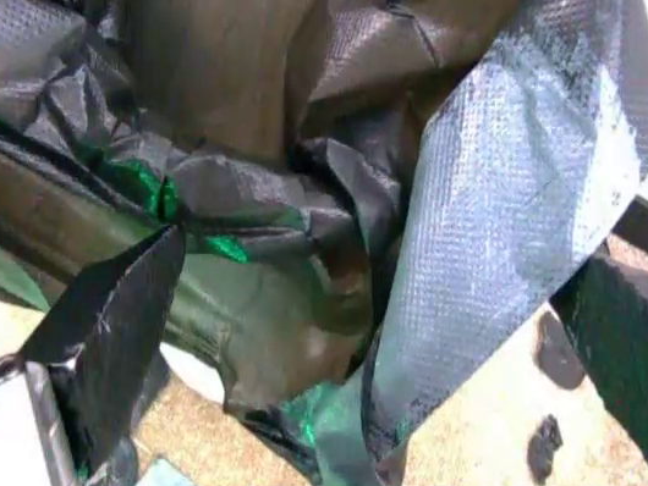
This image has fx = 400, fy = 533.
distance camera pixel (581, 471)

Somewhere near 15.4 inches.

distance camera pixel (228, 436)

Somewhere near 13.2 inches.

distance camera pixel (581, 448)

Somewhere near 15.8 inches.

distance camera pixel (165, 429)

Somewhere near 12.9 inches.

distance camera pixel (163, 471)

Somewhere near 12.3 inches.

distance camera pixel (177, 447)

Somewhere near 12.7 inches.

